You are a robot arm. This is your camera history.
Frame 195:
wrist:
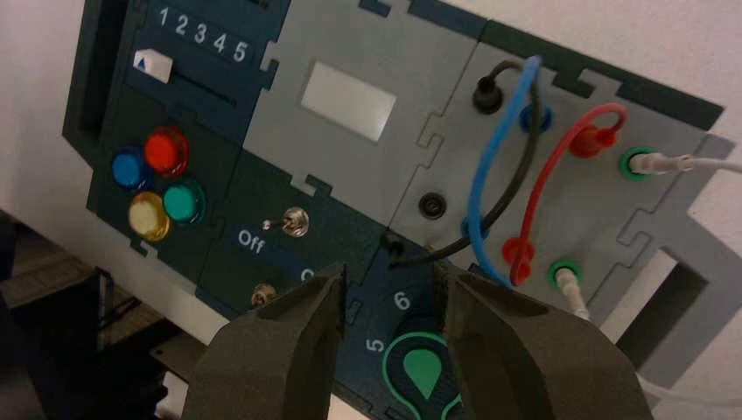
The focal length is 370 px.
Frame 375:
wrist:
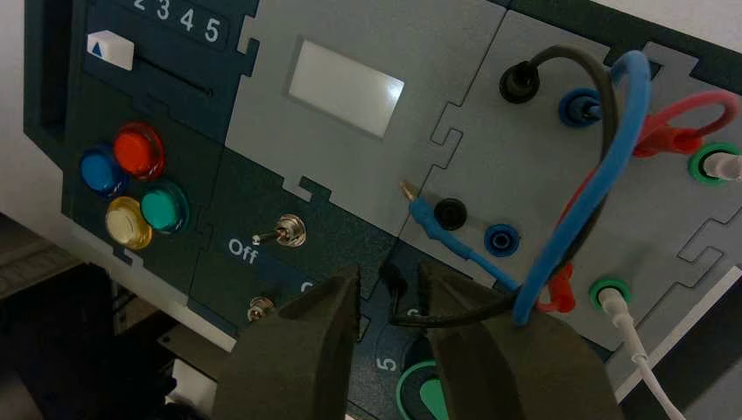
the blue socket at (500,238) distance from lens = 15.5 centimeters.
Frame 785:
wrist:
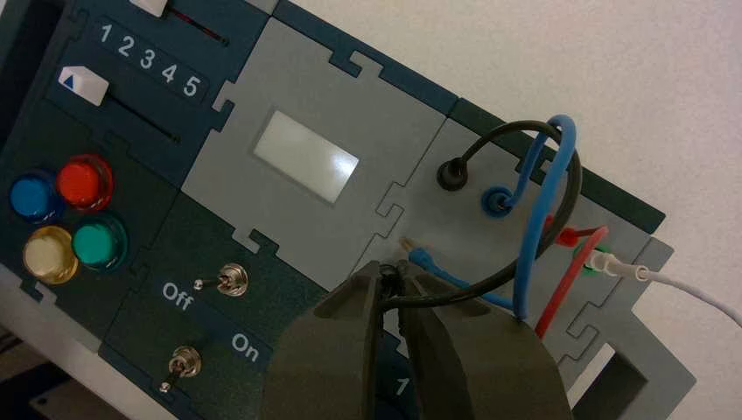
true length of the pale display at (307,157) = 5.0 centimeters.
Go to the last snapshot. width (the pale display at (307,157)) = 2.5 centimeters.
